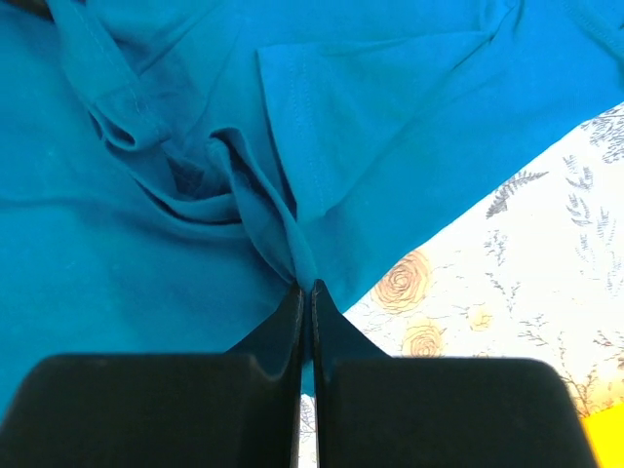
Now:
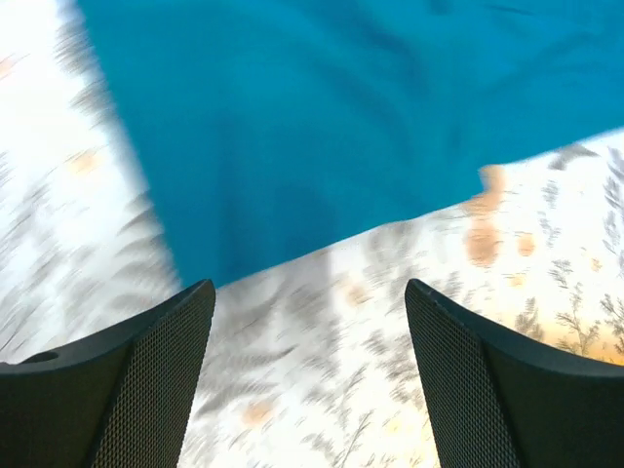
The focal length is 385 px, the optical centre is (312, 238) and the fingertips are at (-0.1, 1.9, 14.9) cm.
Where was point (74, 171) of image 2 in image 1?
out of view
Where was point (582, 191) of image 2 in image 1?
[537, 225]
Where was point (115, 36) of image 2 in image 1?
out of view
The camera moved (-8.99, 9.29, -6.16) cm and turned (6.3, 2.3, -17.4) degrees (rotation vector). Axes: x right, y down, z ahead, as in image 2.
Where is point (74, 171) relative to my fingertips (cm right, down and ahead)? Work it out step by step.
In image 1: out of view, so can't triangulate
Depth ≈ 20.6 cm
Right of the camera ≈ -12.9 cm
Down from the camera ≈ -3.6 cm
From the fingertips = (right, down, depth) − fingertips = (-12.9, -3.6, 20.6) − (-0.1, 1.9, 14.9) = (-12.8, -5.5, 5.7) cm
Would the fingertips close on that exact spot? no
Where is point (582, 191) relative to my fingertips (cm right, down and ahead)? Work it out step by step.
In image 1: (537, 225)
Lens distortion: small
Corrected for the turn = (537, 225) rotated by (-6.3, -2.3, 17.4) degrees = (507, 332)
Parallax in y = 332 − 191 = 141 px
Pixels from centre = 332 − 238 = 94 px
Depth = (focal length × move down − pixels from centre × move ahead) / parallax = (385 × 9.29 − 94 × (-6.16)) / 141 = (3576.65 − (-579.04)) / 141 = 4155.69 / 141 = 29.5 cm
Right of the camera ≈ 21.0 cm
Down from the camera ≈ -3.6 cm
From the fingertips = (right, down, depth) − fingertips = (21.0, -3.6, 29.5) − (-0.1, 1.9, 14.9) = (21.1, -5.5, 14.6) cm
Would the fingertips close on that exact spot? no
